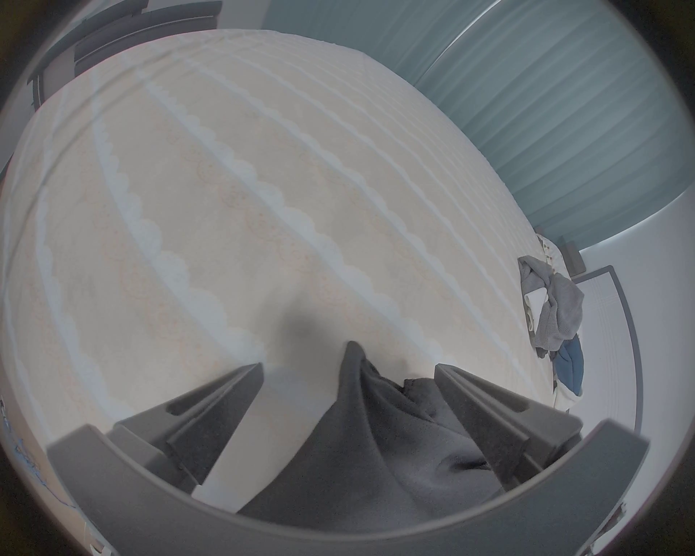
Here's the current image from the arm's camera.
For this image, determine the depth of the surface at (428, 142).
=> 30.5 cm or so.
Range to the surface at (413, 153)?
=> Around 24.6 cm.
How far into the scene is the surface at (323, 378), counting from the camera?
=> I'd say 9.9 cm.
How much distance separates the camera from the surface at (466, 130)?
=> About 87.7 cm.
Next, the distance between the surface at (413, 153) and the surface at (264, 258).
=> I'd say 27.5 cm.
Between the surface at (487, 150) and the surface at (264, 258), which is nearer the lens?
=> The surface at (264, 258), by the look of it.
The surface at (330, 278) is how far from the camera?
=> Approximately 12.0 cm.
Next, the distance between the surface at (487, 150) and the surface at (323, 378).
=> roughly 150.9 cm
